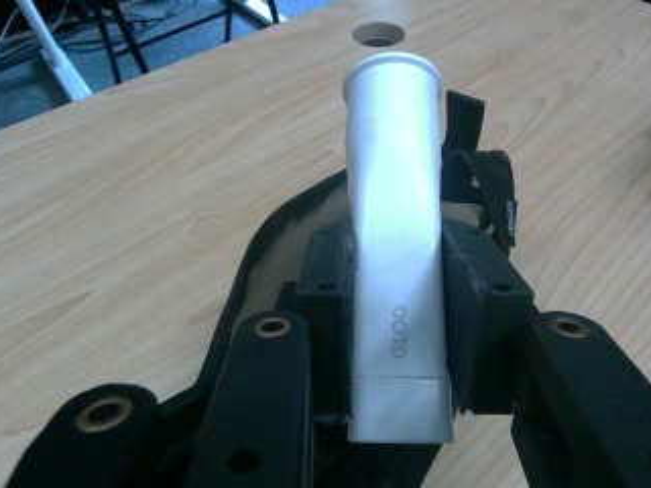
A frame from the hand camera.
Question: How much distance separates the camera from the white tube?
a) 10.2 cm
b) 20.4 cm
c) 40.8 cm
d) 5.1 cm
Answer: a

Question: From this photo, how wide is the white tube?
a) 3.9 cm
b) 8.1 cm
c) 1.9 cm
Answer: c

